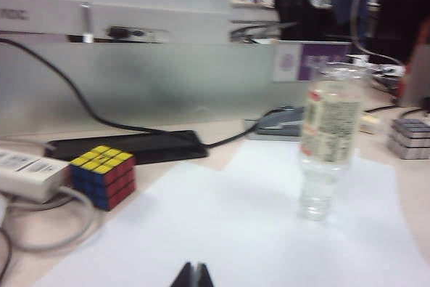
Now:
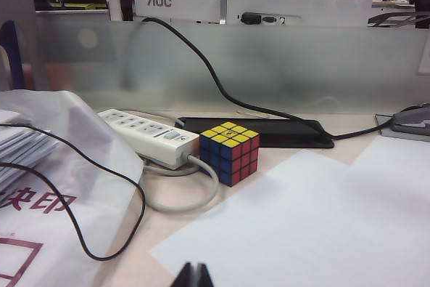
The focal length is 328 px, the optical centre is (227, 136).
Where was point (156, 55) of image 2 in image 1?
[13, 77]
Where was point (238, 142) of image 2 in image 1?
[110, 167]
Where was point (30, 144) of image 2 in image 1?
out of view
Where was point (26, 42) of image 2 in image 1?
out of view
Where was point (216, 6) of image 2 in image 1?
[78, 19]
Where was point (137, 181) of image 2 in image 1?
[0, 223]
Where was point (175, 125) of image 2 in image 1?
[43, 152]
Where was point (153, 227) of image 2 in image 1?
[23, 269]
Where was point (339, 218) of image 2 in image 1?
[211, 223]
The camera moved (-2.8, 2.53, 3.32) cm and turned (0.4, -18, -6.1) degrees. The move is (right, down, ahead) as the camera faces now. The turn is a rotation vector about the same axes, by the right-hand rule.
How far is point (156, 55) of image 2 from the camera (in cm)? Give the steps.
Same point in image 1: (13, 77)
Lens distortion: small
With the camera's turn undone = (13, 77) rotated by (-0.4, 18, 6.1) degrees = (144, 72)
Parallax in y = 72 - 55 = 17 px
Pixels from centre = 72 - 136 = -64 px
Depth = (focal length * move down - pixels from centre * move ahead) / parallax = (328 * 2.53 - (-64) * 3.32) / 17 = (829.84 - (-212.48)) / 17 = 1042.32 / 17 = 61.3 cm
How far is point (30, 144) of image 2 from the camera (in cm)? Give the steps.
Same point in image 1: out of view, so can't triangulate
Depth by eye ~ 36.5 cm
